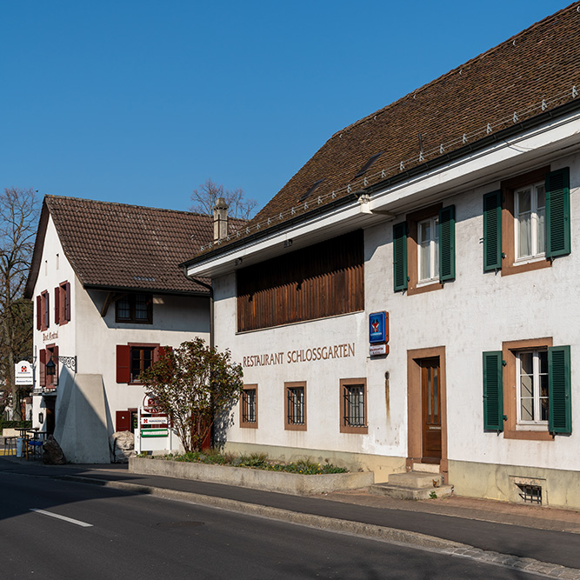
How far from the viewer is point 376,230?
60.6 feet

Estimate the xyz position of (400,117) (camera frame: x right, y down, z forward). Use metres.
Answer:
(2.83, -4.41, 21.55)

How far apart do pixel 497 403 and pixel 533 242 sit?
285 centimetres

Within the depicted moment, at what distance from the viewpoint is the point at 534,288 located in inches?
551

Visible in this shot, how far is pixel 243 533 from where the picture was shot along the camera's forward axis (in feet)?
38.4

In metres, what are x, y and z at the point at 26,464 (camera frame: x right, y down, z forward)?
(-9.75, 6.47, 31.11)

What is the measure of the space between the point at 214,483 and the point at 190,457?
3083 millimetres

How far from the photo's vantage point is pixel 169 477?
851 inches

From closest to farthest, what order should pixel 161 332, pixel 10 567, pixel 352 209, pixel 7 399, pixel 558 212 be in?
pixel 10 567 → pixel 558 212 → pixel 352 209 → pixel 161 332 → pixel 7 399

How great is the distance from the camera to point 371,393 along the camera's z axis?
60.2 feet

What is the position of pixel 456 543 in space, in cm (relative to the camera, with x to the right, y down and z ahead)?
(201, 307, 1016)

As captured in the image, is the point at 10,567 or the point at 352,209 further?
the point at 352,209

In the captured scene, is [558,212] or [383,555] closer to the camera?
[383,555]

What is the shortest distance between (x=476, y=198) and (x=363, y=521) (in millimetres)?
6401

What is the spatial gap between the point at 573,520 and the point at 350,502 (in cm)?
432

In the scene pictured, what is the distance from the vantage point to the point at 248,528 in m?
12.3

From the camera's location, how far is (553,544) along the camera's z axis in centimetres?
992

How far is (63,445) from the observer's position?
3225 cm

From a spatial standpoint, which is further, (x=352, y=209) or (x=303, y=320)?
(x=303, y=320)

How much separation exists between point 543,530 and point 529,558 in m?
2.16

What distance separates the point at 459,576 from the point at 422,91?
1564 centimetres

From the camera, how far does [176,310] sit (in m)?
35.1

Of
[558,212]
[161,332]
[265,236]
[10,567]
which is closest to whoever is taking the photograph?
[10,567]
